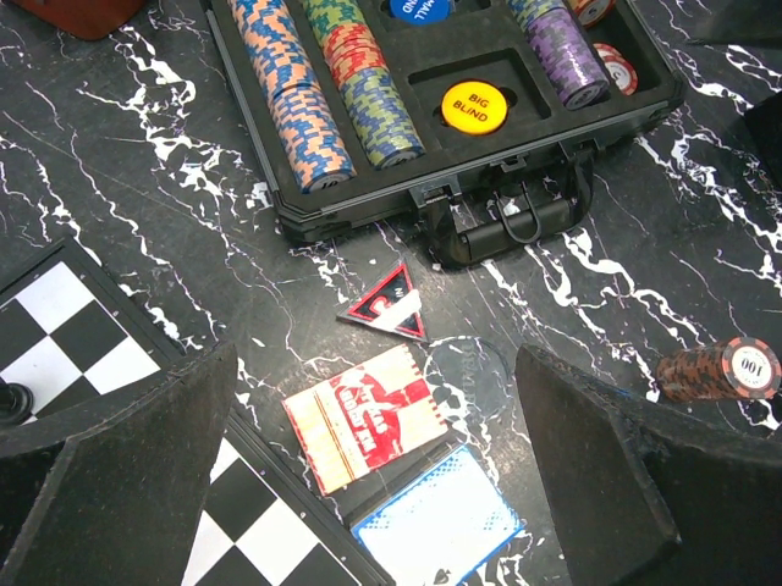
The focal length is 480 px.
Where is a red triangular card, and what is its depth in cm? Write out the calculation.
Pixel: (389, 305)
Edges: (383, 330), (402, 261)
Span in pixels = sqrt((402 - 383)**2 + (330 - 261)**2) = 72 px
Real span ~ 5.4 cm
Depth = focal length * real span / span in pixels = 480 * 5.4 / 72 = 36.0 cm
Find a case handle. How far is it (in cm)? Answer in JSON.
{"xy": [457, 249], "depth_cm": 35.0}
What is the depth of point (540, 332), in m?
0.36
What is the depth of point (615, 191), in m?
0.40
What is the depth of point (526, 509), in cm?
32.6
